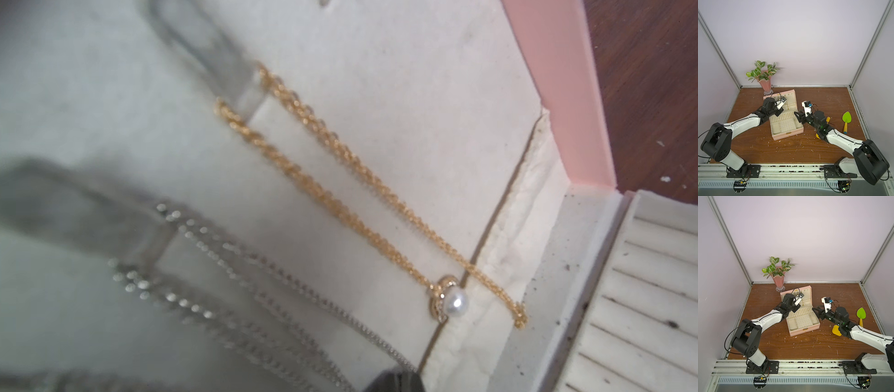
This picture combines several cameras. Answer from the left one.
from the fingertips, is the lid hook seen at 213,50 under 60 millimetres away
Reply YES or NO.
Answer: NO
